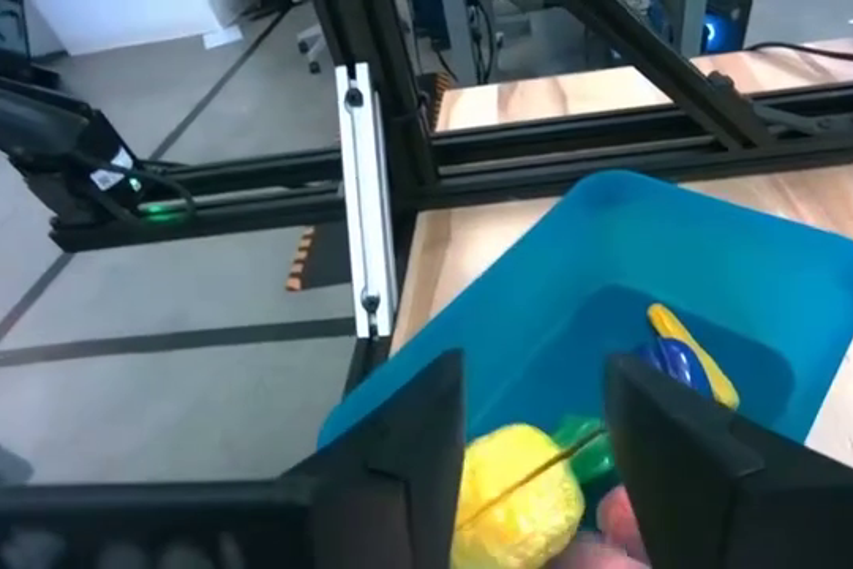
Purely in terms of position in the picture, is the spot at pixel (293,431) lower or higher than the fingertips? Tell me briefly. In the picture, the spot at pixel (293,431) appears lower than the fingertips.
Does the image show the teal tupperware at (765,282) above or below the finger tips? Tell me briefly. The teal tupperware at (765,282) appears above the finger tips in the image.
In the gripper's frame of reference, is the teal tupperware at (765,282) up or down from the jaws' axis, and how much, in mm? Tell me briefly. The gripper should go 22 millimetres down.
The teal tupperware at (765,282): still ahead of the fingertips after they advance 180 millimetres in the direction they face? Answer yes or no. no
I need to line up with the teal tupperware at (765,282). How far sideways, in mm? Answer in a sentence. The left/right displacement of the teal tupperware at (765,282) relative to the tool tip is 105 millimetres right.
